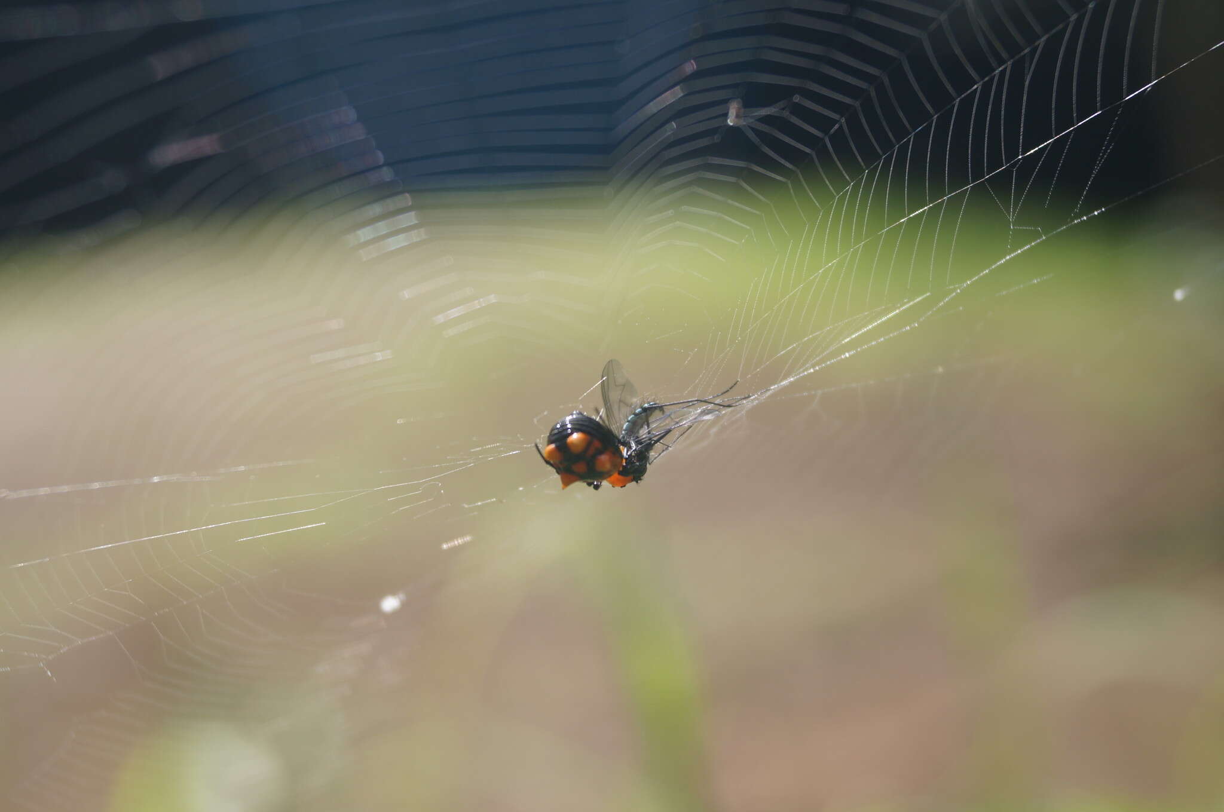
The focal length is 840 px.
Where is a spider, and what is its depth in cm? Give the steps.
Location: (622, 432)
Opposite edges: (546, 463), (737, 383)
Span in pixels = √((737 - 546)² + (463 - 383)²) = 207 px
True span ≈ 1.7 cm
Distance = focal length × true span / span in pixels = 840 × 1.7 / 207 = 6.9 cm
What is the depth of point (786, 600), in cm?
7.7
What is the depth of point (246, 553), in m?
0.076
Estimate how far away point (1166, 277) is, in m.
0.099
